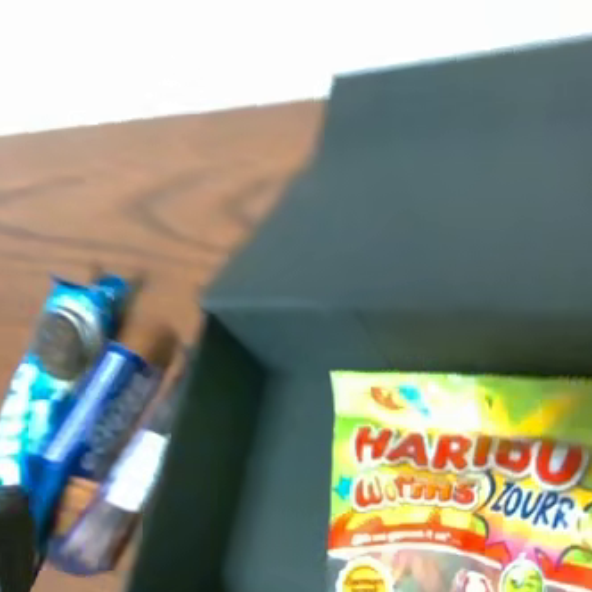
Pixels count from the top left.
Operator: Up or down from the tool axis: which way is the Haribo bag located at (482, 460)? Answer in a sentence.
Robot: In the gripper frame, the vertical direction toward the Haribo bag located at (482, 460) is down.
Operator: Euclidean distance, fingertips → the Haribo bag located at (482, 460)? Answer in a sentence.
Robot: Right now, the Haribo bag located at (482, 460) is 7.2 inches from the gripper tips.
